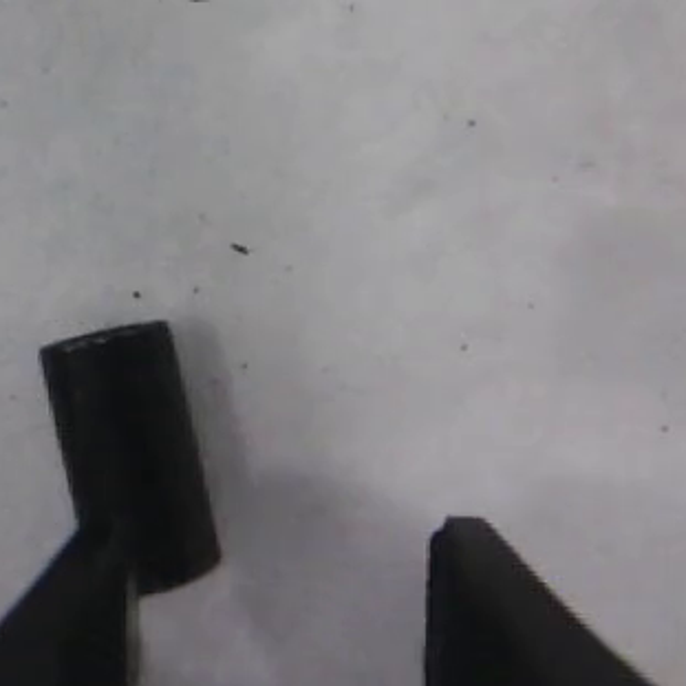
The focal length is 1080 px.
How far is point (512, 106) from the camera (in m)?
0.149
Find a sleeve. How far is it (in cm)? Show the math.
Location: (129, 451)
Opposite edges: (103, 332), (162, 592)
Span in pixels = √((162 - 103)² + (592 - 332)²) = 267 px
Physical span ≈ 3.5 cm
Distance = focal length × physical span / span in pixels = 1080 × 3.5 / 267 = 14.2 cm
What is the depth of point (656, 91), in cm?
14.8
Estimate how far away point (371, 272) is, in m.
0.152
